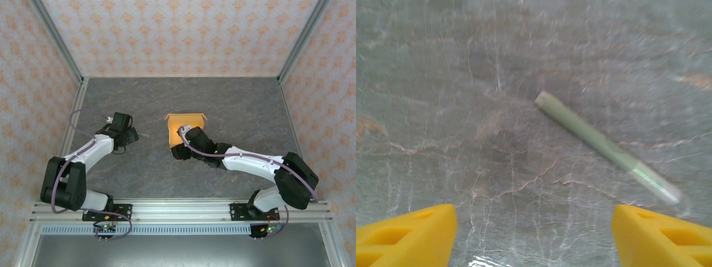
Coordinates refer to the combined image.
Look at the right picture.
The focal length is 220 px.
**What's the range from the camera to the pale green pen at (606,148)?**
6.1 in

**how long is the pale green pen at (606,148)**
5.1 in

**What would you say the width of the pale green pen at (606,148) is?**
0.5 in

